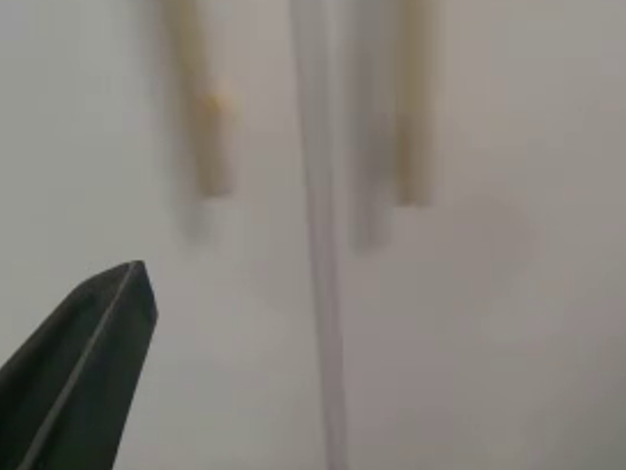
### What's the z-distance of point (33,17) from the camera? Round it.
Close to 29 cm.

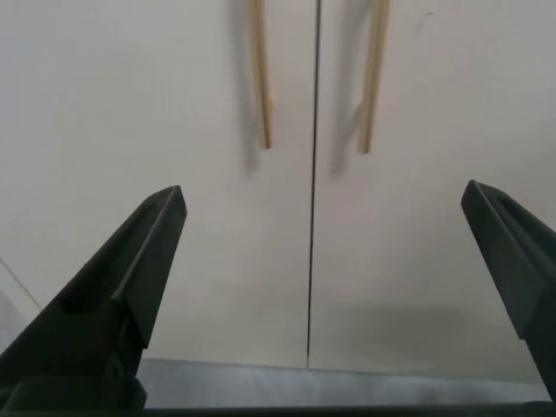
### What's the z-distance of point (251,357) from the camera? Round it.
Close to 59 cm.

